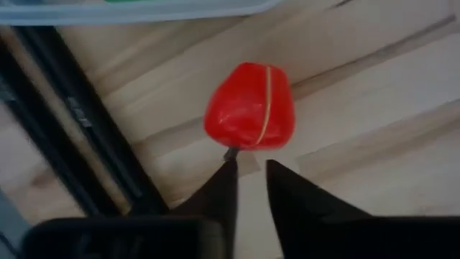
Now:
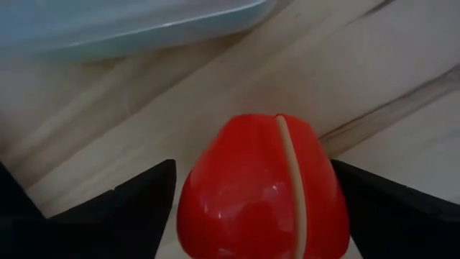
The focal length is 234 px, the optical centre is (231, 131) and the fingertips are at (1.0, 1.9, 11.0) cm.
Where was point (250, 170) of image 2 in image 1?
[247, 95]
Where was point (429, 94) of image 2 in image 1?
[367, 63]
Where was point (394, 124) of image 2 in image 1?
[343, 80]
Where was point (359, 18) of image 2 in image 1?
[330, 8]
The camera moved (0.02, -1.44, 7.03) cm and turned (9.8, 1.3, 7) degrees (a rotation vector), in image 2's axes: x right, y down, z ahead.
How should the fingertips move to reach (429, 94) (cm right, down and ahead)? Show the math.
Same point in image 1: (367, 63)
Lens distortion: small
Without the rotation = (367, 63) rotated by (-9.8, -1.3, -7) degrees = (348, 90)
Disparity in x = 348 - 429 = -81 px
Pixels from centre = 348 - 231 = 117 px
Depth = (focal length * move right - pixels from centre * move ahead) / disparity = (234 * 0.02 - 117 * 7.03) / (-81) = (4.68 - 822.51) / (-81) = -817.83 / (-81) = 10.1 cm
Right of the camera: about 8.7 cm
Down from the camera: about -1.6 cm
Offset = (right, down, depth) - fingertips = (8.7, -1.6, 10.1) - (1.0, 1.9, 11.0) = (7.7, -3.5, -0.9) cm
Is that point where the fingertips would close? no
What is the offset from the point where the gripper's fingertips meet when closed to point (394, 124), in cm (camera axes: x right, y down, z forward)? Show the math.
Same point in image 1: (343, 80)
Lens distortion: small
Without the rotation = (343, 80) rotated by (-9.8, -1.3, -7) degrees = (329, 109)
Disparity in x = 329 - 394 = -65 px
Pixels from centre = 329 - 231 = 98 px
Depth = (focal length * move right - pixels from centre * move ahead) / disparity = (234 * 0.02 - 98 * 7.03) / (-65) = (4.68 - 688.94) / (-65) = -684.26 / (-65) = 10.5 cm
Right of the camera = (x - centre x) * depth / focal length = (394 - 231) * 10.5 / 234 = 7.3 cm
Down from the camera = (y - centre y) * depth / focal length = (124 - 131) * 10.5 / 234 = -0.3 cm
Offset = (right, down, depth) - fingertips = (7.3, -0.3, 10.5) - (1.0, 1.9, 11.0) = (6.3, -2.2, -0.5) cm
Is that point where the fingertips would close? no
